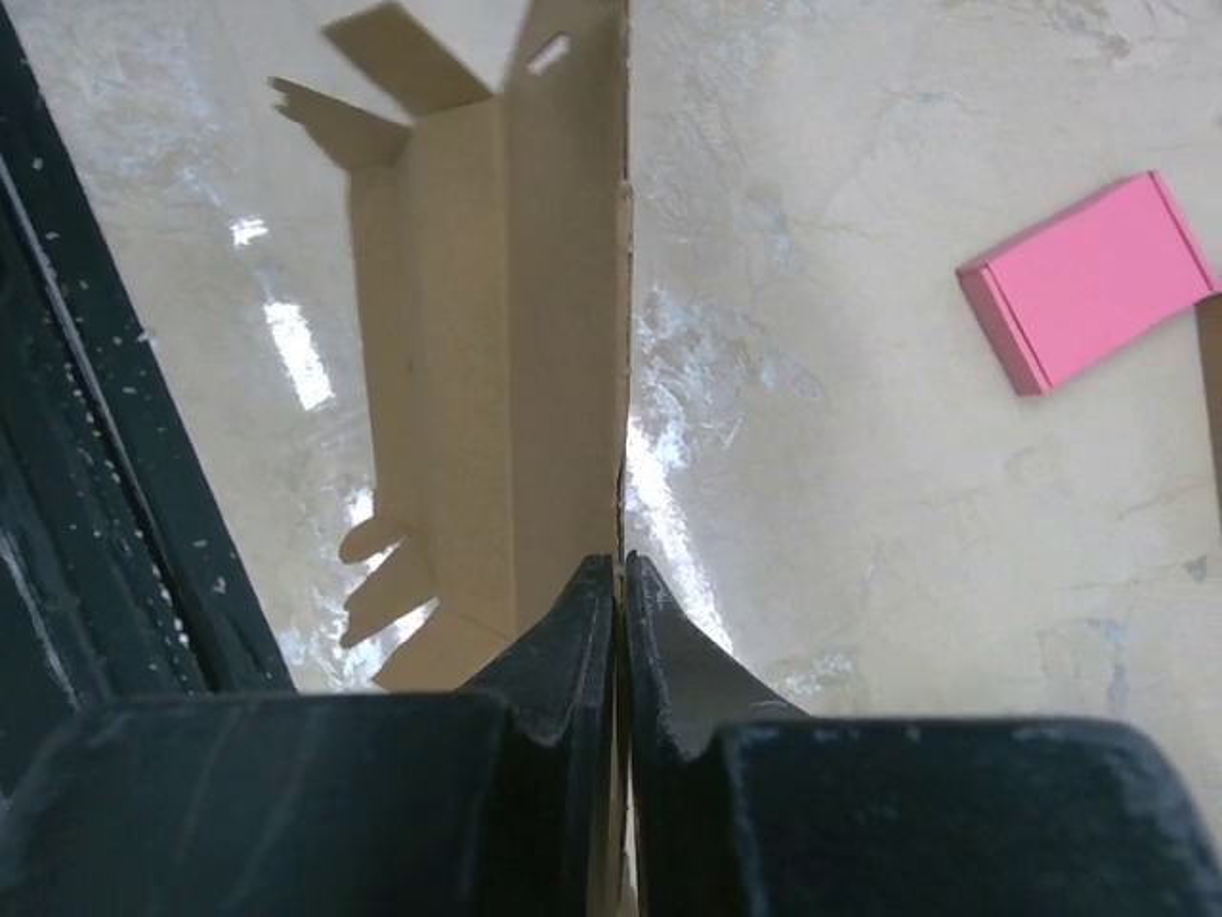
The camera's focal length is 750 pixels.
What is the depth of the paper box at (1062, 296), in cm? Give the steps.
Physical size ~ 13.2 cm
Edge pixels: (989, 336), (1187, 229)
Size in the image = sqrt((1187 - 989)**2 + (336 - 229)**2) = 225 px
Depth = focal length * physical size / size in the image = 750 * 13.2 / 225 = 44.0 cm
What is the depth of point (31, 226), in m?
0.392
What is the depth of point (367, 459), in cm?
41.2
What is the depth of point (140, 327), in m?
0.398
